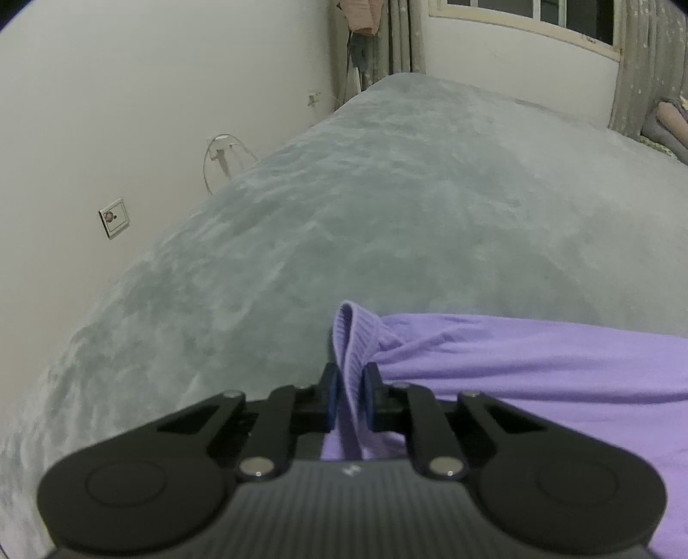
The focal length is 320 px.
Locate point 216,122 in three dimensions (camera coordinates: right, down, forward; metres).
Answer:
(-0.512, -0.653, 1.004)

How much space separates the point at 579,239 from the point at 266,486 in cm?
33.9

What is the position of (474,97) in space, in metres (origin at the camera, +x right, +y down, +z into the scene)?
(0.374, -0.603, 0.785)

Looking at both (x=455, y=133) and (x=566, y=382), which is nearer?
(x=566, y=382)

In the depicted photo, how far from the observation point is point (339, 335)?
0.175 metres

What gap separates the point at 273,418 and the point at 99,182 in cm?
92.3

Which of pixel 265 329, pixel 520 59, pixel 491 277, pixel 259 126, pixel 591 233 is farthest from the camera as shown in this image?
pixel 520 59

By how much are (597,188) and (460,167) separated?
23.4 cm

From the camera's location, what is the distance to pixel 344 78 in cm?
176.8

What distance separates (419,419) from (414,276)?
151 mm

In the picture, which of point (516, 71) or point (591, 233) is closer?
point (591, 233)

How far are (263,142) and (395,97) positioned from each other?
2.719ft

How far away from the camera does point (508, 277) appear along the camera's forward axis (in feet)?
0.730

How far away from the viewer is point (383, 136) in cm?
45.0

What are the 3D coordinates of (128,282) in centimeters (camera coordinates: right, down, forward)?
(-18.2, -1.1, 21.5)

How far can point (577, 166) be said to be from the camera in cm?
42.1

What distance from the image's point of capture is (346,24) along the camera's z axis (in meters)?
1.502

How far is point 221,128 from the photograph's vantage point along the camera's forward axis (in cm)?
103.9

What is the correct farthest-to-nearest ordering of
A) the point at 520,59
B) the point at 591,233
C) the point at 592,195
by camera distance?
the point at 520,59 → the point at 592,195 → the point at 591,233

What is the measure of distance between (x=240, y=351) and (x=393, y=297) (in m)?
0.101

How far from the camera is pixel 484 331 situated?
18.3 cm

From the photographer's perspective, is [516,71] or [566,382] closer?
[566,382]

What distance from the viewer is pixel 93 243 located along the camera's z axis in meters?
0.654
